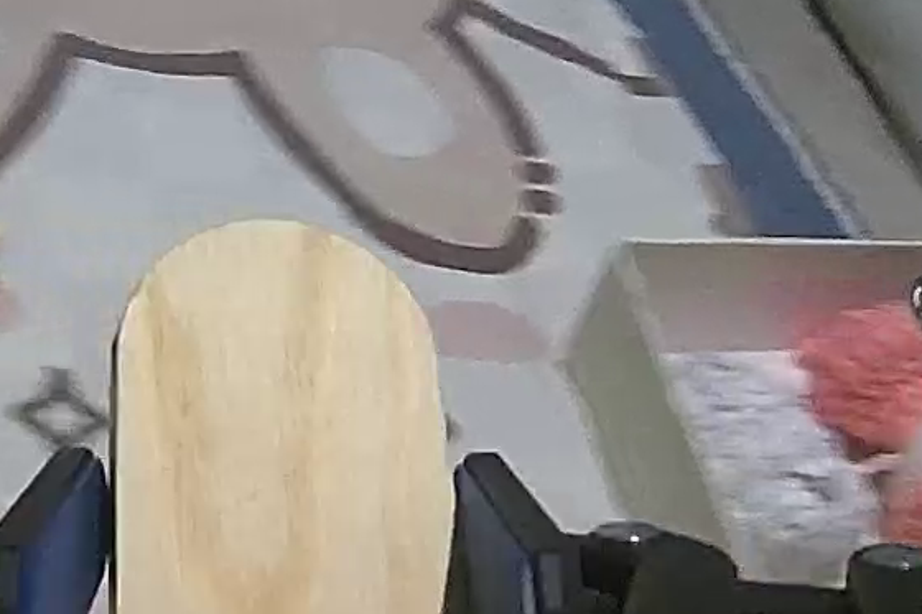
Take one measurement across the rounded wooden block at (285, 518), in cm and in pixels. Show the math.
Real size ≈ 4.0 cm
Edge pixels: (116, 518), (453, 518)
Apparent size = 453 - 116 = 337 px
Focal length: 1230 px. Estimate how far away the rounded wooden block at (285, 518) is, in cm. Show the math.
Depth = focal length × real size / apparent size = 1230 × 4.0 / 337 = 14.6 cm
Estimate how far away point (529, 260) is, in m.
0.423
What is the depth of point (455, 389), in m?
0.372
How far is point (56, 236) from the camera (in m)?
0.380
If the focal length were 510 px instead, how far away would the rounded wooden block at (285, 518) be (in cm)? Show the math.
Depth = focal length × real size / apparent size = 510 × 4.0 / 337 = 6.1 cm
